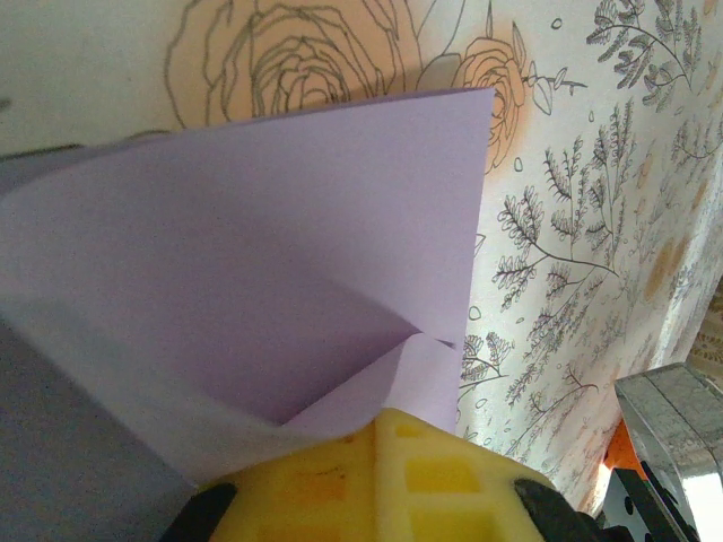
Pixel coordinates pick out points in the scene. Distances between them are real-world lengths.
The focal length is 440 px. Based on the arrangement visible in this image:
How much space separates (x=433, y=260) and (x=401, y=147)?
0.083 ft

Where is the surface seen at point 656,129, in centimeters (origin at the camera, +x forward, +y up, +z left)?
(16.4, 5.4, -11.0)

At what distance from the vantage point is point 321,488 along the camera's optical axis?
6.3 centimetres

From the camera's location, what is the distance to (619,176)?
152 millimetres

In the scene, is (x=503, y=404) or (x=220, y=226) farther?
(x=503, y=404)

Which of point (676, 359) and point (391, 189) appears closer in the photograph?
point (391, 189)

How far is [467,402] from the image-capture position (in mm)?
125

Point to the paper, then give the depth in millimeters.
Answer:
(260, 248), 58 millimeters

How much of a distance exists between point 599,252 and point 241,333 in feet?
0.484

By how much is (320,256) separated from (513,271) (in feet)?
0.229

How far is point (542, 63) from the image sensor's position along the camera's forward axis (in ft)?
0.310

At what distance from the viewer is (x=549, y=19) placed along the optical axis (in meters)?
0.091

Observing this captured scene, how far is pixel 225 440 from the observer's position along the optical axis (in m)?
0.066

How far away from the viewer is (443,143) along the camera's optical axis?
7.6cm

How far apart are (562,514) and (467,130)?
0.062 meters

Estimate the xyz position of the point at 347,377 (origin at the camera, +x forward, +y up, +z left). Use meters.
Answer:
(0.081, -0.019, 0.003)

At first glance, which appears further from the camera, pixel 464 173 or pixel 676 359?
pixel 676 359

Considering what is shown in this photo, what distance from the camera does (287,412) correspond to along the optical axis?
7.3 cm
